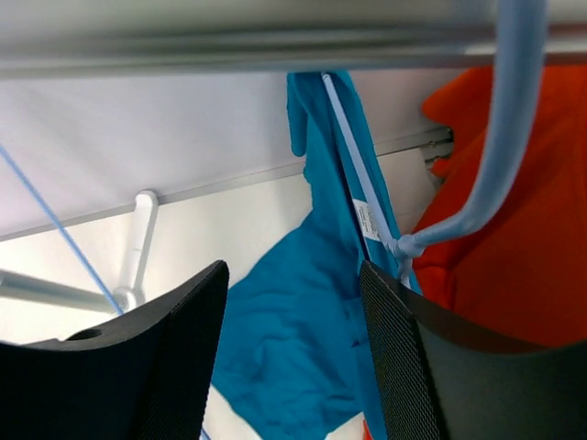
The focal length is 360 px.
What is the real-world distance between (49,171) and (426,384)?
557mm

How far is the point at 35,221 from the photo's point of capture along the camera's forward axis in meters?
0.591

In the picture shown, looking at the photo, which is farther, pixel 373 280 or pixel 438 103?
pixel 438 103

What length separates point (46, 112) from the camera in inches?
15.28

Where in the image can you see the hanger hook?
(509,128)

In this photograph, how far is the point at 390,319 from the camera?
101 mm

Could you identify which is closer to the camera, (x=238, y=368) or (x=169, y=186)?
(x=238, y=368)

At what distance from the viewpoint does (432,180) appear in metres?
0.573

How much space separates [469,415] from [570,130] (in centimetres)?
25.5

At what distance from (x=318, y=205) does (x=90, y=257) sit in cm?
38.5

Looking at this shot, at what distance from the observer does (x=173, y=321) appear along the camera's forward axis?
85 mm

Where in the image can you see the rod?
(275, 37)

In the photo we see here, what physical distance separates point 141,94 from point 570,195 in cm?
40.7

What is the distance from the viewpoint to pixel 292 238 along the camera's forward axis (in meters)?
0.549

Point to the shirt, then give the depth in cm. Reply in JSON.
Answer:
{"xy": [302, 357], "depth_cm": 48.6}

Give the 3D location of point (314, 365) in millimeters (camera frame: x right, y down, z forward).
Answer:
(22, 193, 482)

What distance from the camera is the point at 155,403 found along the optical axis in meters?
0.074

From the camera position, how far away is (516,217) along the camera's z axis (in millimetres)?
298

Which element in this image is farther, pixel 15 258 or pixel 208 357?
pixel 15 258

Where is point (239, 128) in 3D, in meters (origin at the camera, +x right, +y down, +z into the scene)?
(-0.079, -0.127, 0.490)
